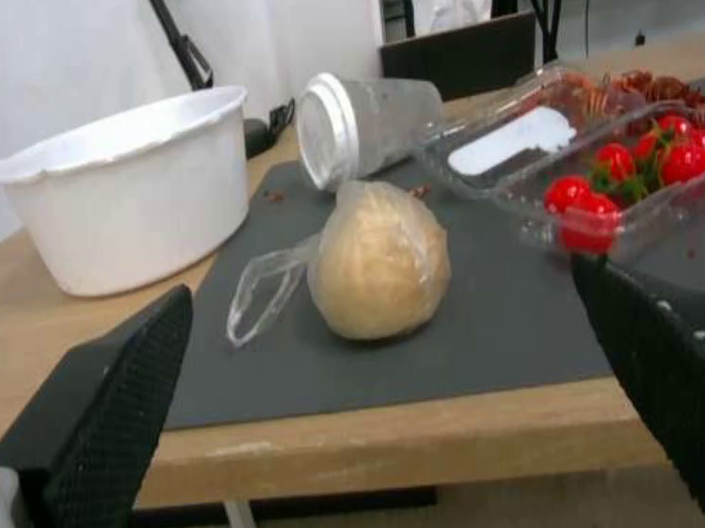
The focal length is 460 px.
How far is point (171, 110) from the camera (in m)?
0.53
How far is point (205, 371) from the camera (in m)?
0.28
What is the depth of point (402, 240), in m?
0.24
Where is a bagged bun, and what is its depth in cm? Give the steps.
Pixel: (379, 268)
Opposite edges: (319, 241), (444, 292)
Span in the image = sqrt((444 - 319)^2 + (292 - 241)^2) = 135 px
Actual span ≈ 7.4 cm
Distance = focal length * actual span / span in the image = 460 * 7.4 / 135 = 25.2 cm
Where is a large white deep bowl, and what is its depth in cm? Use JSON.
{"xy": [125, 198], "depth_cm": 35.1}
